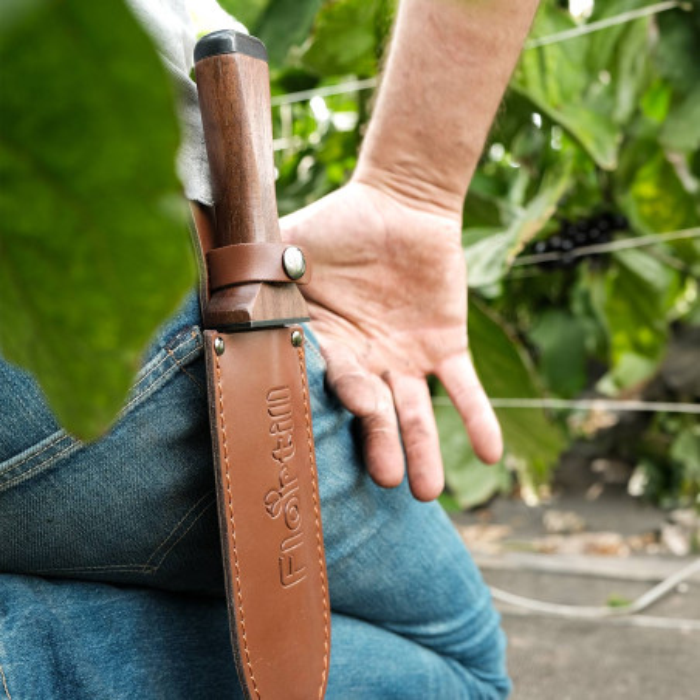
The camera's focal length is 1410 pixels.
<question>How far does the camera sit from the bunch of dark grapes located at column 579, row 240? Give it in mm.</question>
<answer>1739 mm.</answer>
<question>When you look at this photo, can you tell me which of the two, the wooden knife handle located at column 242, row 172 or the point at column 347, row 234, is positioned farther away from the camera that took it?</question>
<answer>The point at column 347, row 234 sits farther back.</answer>
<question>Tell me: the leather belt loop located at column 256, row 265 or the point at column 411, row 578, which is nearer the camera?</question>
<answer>The leather belt loop located at column 256, row 265 sits closer.</answer>
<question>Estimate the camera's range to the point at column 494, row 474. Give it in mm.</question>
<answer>Approximately 1649 mm.</answer>
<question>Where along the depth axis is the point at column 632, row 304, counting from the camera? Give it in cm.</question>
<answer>Its depth is about 174.4 cm.</answer>
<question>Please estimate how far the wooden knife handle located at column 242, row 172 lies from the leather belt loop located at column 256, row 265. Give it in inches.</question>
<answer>Roughly 1.8 in.</answer>
